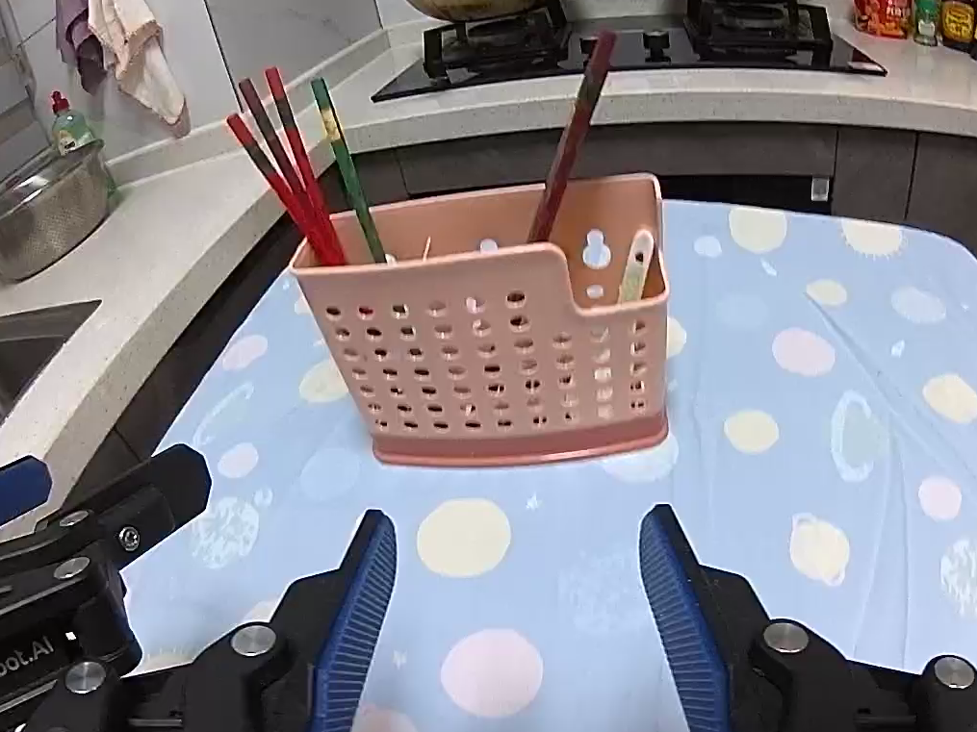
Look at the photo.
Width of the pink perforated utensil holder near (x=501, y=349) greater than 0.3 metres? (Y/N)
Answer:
N
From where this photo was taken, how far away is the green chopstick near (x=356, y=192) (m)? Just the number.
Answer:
0.31
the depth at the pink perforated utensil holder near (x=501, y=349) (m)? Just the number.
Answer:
0.30
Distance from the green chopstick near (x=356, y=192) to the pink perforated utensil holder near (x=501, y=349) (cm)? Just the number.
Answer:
12
